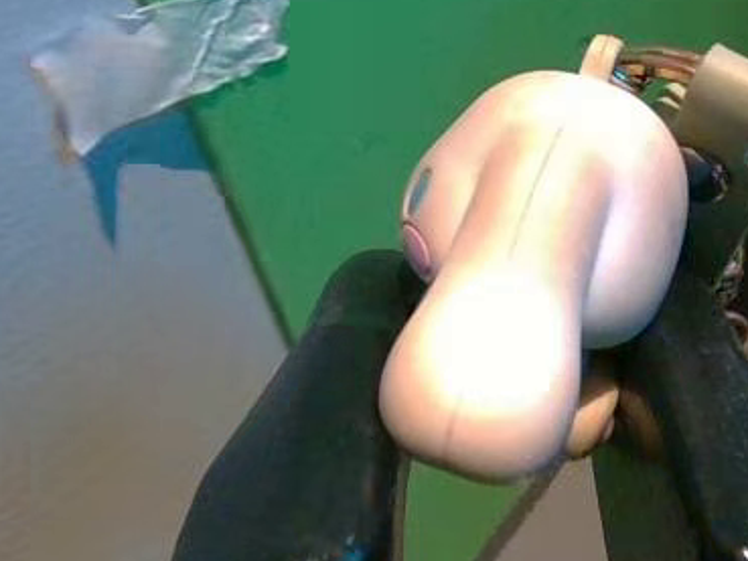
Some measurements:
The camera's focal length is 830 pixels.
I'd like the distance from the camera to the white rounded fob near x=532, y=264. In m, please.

The depth is 0.068 m.

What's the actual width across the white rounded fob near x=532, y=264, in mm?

I'd put it at 25 mm.

